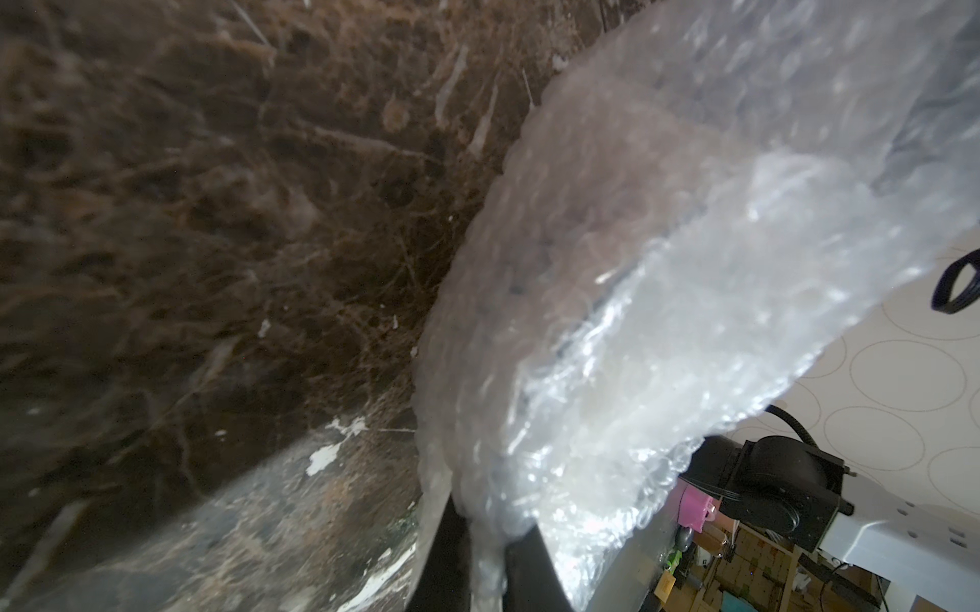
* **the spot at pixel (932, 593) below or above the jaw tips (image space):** Below
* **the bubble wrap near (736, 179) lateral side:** Right
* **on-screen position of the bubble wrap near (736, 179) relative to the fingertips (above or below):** Above
